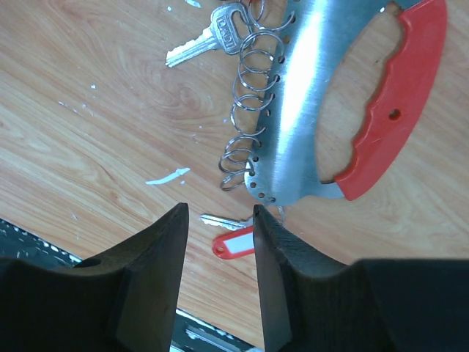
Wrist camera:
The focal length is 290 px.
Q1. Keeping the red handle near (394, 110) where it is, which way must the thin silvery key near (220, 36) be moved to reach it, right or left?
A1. right

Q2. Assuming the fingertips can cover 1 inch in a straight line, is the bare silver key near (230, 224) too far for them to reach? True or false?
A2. True.

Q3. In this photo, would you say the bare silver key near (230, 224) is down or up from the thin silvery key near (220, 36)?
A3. down

